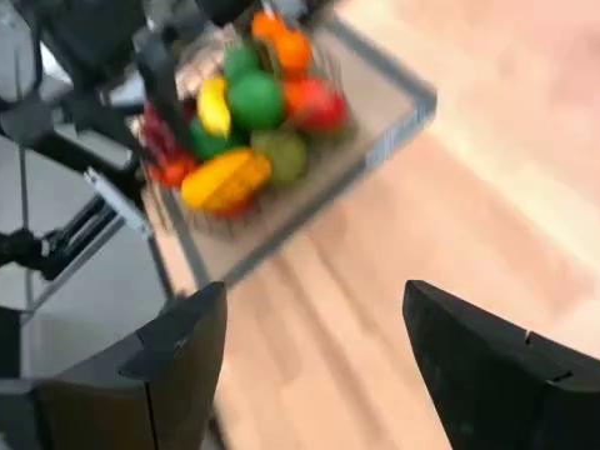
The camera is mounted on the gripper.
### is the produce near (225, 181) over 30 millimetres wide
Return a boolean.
true

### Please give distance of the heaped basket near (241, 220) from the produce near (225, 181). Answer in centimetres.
Roughly 12.3 centimetres.

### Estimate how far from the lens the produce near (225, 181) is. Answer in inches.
19.2 inches, roughly.

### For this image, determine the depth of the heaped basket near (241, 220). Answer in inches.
Depth: 23.7 inches.

